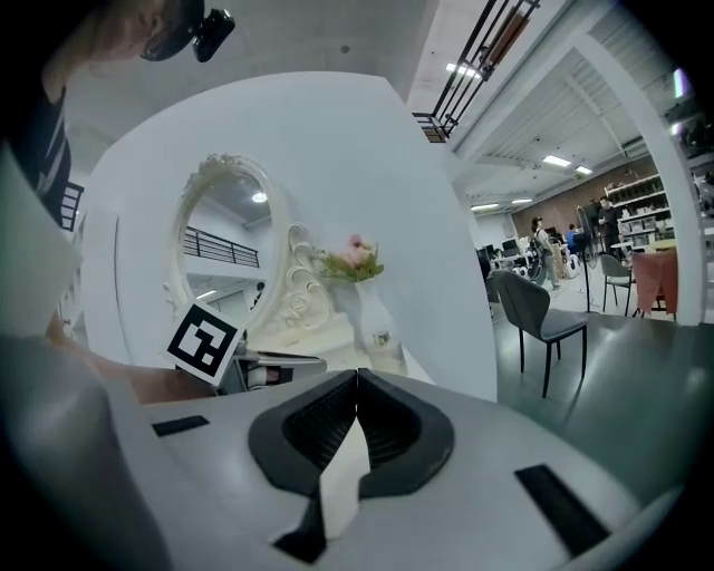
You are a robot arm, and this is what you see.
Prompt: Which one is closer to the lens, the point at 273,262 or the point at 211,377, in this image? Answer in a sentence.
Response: Measured from the camera, the closer of the point at 273,262 and the point at 211,377 is the point at 211,377.

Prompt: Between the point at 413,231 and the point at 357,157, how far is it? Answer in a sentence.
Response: The point at 413,231 lies at a distance from the point at 357,157 of about 0.331 m.

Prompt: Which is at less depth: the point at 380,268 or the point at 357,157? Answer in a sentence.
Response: For the point at 380,268 versus the point at 357,157, closer to the camera is the point at 380,268.

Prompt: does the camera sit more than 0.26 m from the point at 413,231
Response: Yes.

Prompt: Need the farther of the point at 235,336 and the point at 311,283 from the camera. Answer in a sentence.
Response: Between the point at 311,283 and the point at 235,336, the one that lies farther from the camera is the point at 311,283.

